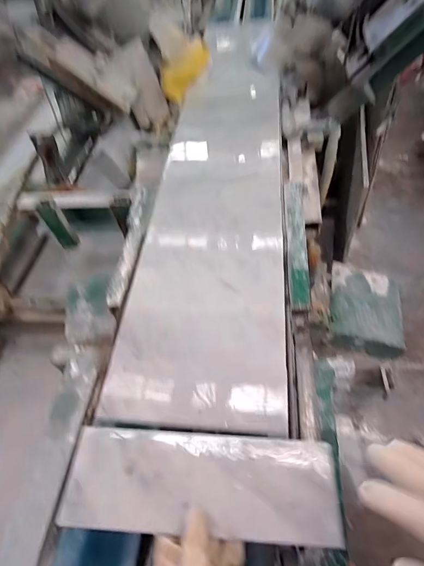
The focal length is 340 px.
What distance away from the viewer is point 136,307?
0.671 meters

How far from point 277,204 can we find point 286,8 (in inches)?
28.24

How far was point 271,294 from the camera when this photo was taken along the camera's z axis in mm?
638

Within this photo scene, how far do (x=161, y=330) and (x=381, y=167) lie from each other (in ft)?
5.601

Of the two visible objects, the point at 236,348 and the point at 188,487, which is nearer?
the point at 188,487

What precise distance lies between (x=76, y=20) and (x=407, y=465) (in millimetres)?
1344

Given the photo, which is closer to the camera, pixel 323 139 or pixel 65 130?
pixel 323 139

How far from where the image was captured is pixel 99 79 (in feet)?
3.301

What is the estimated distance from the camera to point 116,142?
1039 millimetres

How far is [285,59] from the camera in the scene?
3.583 feet

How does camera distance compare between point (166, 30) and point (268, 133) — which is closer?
point (268, 133)

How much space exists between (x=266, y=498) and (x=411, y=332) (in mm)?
1142

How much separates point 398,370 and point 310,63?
3.512 feet

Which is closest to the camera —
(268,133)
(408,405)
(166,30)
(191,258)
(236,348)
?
(236,348)

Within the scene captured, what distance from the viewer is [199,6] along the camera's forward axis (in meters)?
1.559

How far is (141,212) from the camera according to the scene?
2.731 ft

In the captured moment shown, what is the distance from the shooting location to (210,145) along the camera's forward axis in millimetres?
930

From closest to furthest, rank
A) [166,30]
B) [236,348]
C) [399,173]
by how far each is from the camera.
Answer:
[236,348], [166,30], [399,173]

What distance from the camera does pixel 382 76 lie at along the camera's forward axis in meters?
1.003

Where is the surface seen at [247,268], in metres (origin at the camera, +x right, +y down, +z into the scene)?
(0.069, -0.029, 0.674)

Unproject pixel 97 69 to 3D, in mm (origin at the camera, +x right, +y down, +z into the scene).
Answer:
(-344, -643, 1037)

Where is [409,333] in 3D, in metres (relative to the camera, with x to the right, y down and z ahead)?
(0.740, 0.191, 1.291)

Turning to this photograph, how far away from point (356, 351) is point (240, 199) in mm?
591
